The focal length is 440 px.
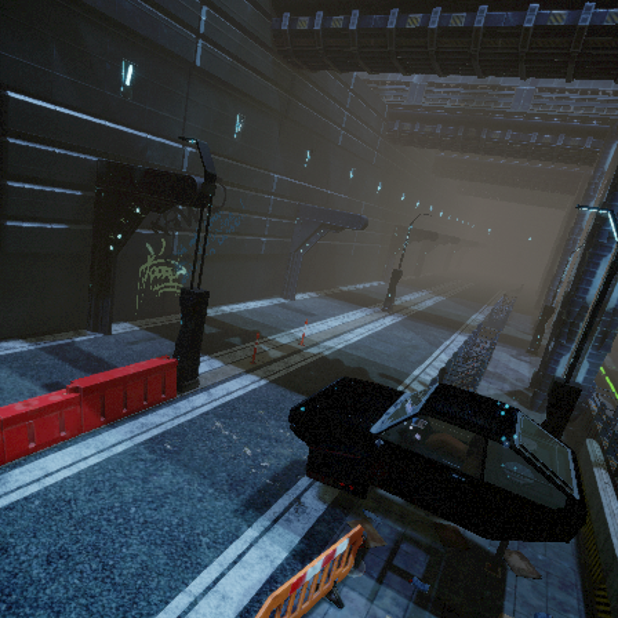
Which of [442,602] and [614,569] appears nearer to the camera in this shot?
[442,602]

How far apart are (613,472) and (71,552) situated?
406 inches

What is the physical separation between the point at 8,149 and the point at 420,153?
34898 millimetres

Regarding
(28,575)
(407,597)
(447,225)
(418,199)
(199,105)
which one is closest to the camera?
(28,575)

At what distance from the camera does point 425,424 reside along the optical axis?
7.58 meters

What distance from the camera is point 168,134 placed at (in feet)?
46.9

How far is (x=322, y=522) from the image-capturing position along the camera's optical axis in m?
6.93

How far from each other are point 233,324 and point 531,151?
2124cm

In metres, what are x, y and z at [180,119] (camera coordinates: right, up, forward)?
(-4.26, 6.13, 14.57)

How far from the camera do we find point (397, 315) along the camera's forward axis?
25.9 meters

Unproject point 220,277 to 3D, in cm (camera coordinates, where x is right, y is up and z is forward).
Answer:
(-388, 128, 1881)

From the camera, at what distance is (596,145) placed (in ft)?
85.4

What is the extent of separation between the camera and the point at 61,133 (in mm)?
10860

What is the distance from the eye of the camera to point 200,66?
14531mm

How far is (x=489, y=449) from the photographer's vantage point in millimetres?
6211

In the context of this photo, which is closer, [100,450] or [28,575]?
[28,575]

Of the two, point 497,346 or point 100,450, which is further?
point 497,346

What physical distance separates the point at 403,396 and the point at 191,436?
165 inches

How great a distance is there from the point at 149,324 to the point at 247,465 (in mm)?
8346

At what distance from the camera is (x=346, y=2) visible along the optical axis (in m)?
15.7

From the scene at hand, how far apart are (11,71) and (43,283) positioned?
197 inches

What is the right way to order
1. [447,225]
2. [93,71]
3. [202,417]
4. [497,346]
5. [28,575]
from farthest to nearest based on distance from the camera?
[447,225]
[497,346]
[93,71]
[202,417]
[28,575]

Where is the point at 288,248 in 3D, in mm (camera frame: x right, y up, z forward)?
(-1135, 3035, 23208)
